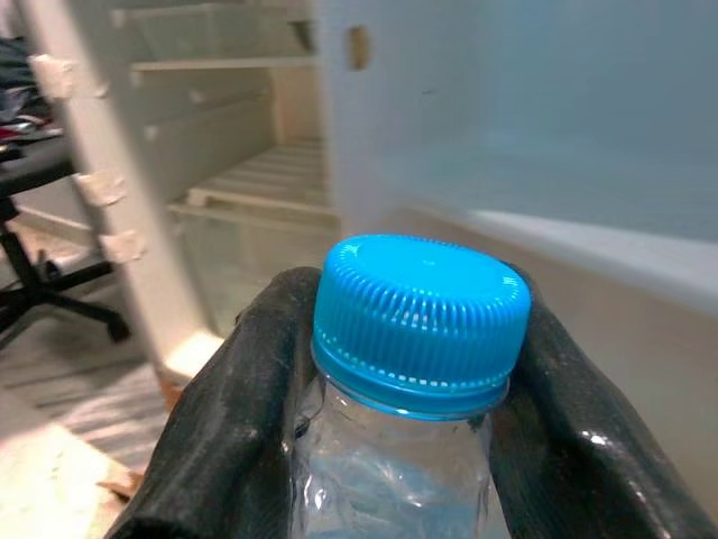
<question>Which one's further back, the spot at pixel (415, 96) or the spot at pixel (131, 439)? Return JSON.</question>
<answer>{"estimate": "spot at pixel (131, 439)"}</answer>
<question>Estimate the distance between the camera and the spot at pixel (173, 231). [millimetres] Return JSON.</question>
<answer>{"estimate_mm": 637}</answer>
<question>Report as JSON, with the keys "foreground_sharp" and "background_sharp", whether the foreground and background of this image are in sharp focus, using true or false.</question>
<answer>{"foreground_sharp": true, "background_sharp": false}</answer>
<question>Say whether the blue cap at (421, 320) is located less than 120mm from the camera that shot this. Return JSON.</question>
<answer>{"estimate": true}</answer>
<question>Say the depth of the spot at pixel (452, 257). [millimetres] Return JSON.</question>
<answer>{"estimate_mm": 74}</answer>
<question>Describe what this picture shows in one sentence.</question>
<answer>Two dark gripper fingers hold a clear plastic bottle with a blue screw cap in front of an open, mostly empty refrigerator, with part of an office chair at the left.</answer>
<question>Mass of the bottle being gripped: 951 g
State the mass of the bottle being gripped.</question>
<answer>951 g</answer>
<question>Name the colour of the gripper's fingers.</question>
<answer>Black</answer>
